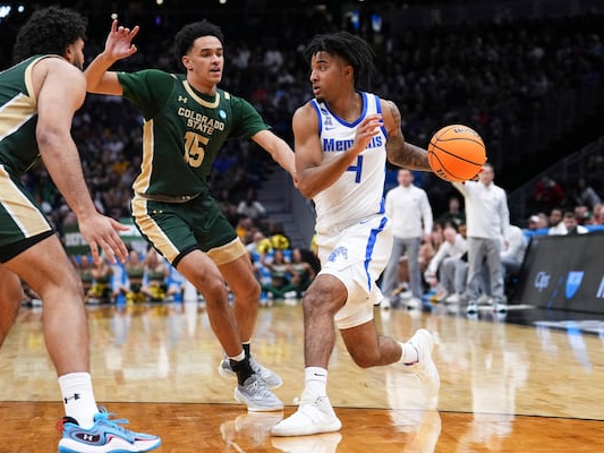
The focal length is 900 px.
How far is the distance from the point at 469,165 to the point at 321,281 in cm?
115

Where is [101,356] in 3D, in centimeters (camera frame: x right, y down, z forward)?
(-182, 118, 812)

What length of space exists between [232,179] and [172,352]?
14338 millimetres

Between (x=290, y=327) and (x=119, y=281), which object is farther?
(x=119, y=281)

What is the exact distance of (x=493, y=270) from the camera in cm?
1295

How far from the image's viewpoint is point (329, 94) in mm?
5014

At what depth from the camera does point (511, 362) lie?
23.0 feet

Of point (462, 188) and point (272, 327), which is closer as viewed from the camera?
point (272, 327)

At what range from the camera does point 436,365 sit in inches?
274

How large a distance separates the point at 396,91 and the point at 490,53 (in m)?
2.95

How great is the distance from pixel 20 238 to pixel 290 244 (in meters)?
16.6

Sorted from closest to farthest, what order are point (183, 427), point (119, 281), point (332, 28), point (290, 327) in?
point (183, 427) → point (290, 327) → point (119, 281) → point (332, 28)

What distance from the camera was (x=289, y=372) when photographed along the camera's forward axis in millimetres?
6902

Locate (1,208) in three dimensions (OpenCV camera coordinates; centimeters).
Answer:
(-126, -7, 374)

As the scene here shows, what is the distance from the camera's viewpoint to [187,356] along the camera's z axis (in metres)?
7.99

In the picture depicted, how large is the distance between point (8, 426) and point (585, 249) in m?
8.84

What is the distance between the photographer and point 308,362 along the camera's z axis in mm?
4563

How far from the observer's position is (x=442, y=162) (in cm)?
515

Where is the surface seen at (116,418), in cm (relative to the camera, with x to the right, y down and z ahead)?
(-103, 107, 497)

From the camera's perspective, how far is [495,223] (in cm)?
1277

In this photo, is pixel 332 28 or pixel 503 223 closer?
pixel 503 223

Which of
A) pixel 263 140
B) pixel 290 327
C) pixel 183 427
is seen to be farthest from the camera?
pixel 290 327

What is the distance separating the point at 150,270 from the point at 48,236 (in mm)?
13654
